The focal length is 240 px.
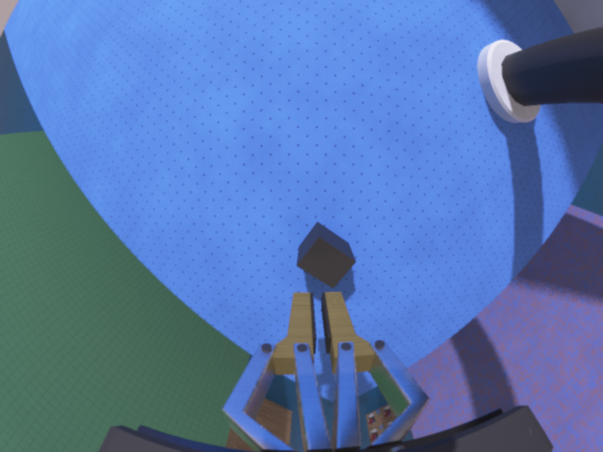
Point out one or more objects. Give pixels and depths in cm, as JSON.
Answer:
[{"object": "block", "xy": [325, 255], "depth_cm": 18.1}]

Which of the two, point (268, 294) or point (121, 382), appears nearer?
point (268, 294)

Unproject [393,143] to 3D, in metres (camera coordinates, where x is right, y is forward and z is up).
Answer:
(0.079, 0.192, 0.071)

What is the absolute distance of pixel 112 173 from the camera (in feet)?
0.679

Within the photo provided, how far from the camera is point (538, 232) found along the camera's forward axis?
0.209 metres

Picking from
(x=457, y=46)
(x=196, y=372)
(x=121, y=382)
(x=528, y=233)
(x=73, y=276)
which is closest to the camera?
(x=457, y=46)

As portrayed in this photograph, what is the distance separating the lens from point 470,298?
0.778 ft

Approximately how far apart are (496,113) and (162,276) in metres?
0.401

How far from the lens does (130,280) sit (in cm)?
54.4

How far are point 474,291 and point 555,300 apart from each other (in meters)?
0.383

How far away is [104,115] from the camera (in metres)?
0.187

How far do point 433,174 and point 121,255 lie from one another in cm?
75.3

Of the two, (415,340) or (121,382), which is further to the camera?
(121,382)

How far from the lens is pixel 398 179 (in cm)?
20.1

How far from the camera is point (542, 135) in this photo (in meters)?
0.173

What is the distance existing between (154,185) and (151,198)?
1.4 cm

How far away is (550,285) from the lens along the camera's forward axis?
0.347 metres

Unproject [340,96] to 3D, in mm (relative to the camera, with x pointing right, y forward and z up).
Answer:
(33, 182, 108)
